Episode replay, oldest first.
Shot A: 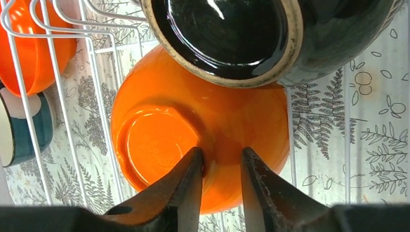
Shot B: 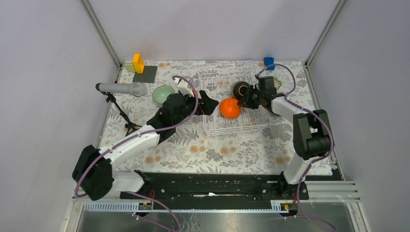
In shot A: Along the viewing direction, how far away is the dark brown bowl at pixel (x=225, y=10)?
About 0.093 metres.
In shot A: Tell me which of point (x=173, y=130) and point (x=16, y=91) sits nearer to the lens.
Point (x=173, y=130).
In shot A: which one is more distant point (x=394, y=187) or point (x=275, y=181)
Point (x=394, y=187).
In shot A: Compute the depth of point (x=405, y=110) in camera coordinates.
About 0.156 metres.
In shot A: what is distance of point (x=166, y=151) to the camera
About 0.157 metres.
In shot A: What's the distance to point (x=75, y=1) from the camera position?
About 0.318 metres.
